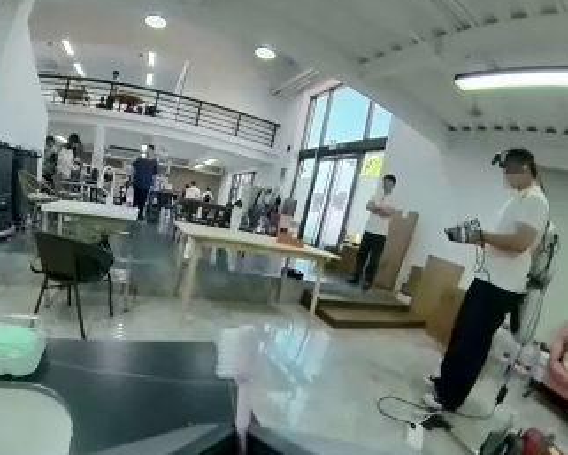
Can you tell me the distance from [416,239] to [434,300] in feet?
3.22

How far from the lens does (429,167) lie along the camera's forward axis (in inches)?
157.60

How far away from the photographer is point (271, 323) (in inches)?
91.46

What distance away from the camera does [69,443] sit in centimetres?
12.7

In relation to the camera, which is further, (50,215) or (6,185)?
(6,185)

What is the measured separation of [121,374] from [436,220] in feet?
13.98

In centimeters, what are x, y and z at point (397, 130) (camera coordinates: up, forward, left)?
(169.4, 456.9, -192.6)

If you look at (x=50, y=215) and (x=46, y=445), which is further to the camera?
(x=50, y=215)

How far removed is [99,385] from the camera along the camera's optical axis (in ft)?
0.69

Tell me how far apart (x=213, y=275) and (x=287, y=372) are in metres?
1.30

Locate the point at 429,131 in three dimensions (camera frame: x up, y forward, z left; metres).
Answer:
(1.359, 3.595, -1.981)

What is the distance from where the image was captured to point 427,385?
1804 millimetres

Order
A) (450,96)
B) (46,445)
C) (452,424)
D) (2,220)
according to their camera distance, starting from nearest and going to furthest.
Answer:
(46,445), (452,424), (2,220), (450,96)

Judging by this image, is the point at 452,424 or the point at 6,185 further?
the point at 6,185

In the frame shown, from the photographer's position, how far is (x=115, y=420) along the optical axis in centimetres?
17.3

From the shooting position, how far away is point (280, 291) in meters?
2.90

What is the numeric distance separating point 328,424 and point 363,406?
345 mm

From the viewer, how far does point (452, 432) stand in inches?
47.01

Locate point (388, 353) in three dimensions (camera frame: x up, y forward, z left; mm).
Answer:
(-1121, 2275, -1017)

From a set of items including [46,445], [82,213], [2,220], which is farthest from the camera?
[2,220]

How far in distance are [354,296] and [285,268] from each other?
976 millimetres

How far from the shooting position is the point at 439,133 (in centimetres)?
369.7

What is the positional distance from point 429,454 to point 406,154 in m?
4.25
